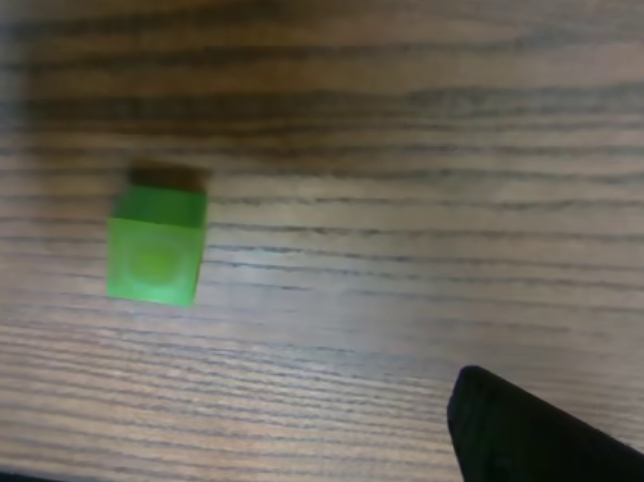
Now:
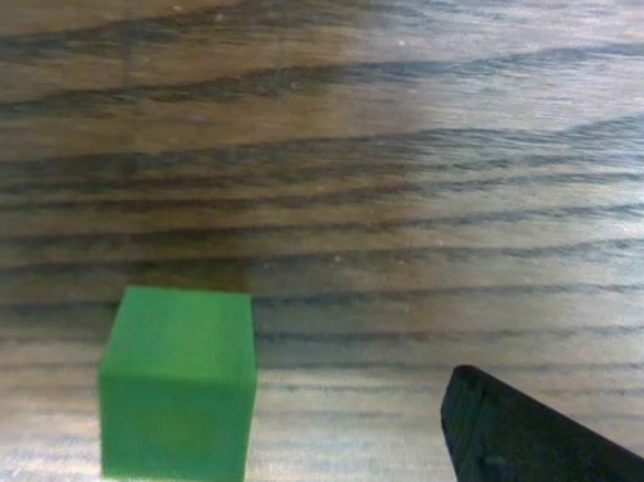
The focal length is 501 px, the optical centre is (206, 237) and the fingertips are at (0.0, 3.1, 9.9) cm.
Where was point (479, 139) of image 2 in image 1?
[357, 97]
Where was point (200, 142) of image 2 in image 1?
[179, 93]
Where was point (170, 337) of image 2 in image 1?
[153, 209]
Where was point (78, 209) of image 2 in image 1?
[101, 132]
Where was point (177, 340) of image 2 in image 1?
[158, 211]
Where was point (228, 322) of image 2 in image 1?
[190, 205]
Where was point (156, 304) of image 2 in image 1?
[147, 196]
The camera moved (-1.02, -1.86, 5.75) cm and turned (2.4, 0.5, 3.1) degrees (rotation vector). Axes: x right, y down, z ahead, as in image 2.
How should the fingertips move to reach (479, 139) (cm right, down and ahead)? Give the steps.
In image 1: (357, 97)
Lens distortion: small
Corrected for the turn = (357, 97) rotated by (-2.4, -0.5, -3.1) degrees = (343, 112)
Parallax in x = 343 − 479 = -136 px
Pixels from centre = 343 − 206 = 137 px
Depth = (focal length × move right − pixels from centre × move ahead) / parallax = (501 × (-1.02) − 137 × 5.75) / (-136) = (-511.02 − 787.75) / (-136) = -1298.77 / (-136) = 9.5 cm
Right of the camera = (x − centre x) × depth / focal length = (479 − 206) × 9.5 / 501 = 5.2 cm
Down from the camera = (y − centre y) × depth / focal length = (139 − 237) × 9.5 / 501 = -1.9 cm
Offset = (right, down, depth) − fingertips = (5.2, -1.9, 9.5) − (0.0, 3.1, 9.9) = (5.2, -5.0, -0.4) cm
If I closed now, would that point be between the fingertips? no
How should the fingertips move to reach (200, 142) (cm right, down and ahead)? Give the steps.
In image 1: (179, 93)
Lens distortion: small
Corrected for the turn = (179, 93) rotated by (-2.4, -0.5, -3.1) degrees = (168, 117)
Parallax in x = 168 − 200 = -32 px
Pixels from centre = 168 − 206 = -38 px
Depth = (focal length × move right − pixels from centre × move ahead) / parallax = (501 × (-1.02) − (-38) × 5.75) / (-32) = (-511.02 − (-218.5)) / (-32) = -292.52 / (-32) = 9.1 cm
Right of the camera = (x − centre x) × depth / focal length = (200 − 206) × 9.1 / 501 = -0.1 cm
Down from the camera = (y − centre y) × depth / focal length = (142 − 237) × 9.1 / 501 = -1.7 cm
Offset = (right, down, depth) − fingertips = (-0.1, -1.7, 9.1) − (0.0, 3.1, 9.9) = (-0.1, -4.8, -0.8) cm
If I closed now, would that point be between the fingertips? no
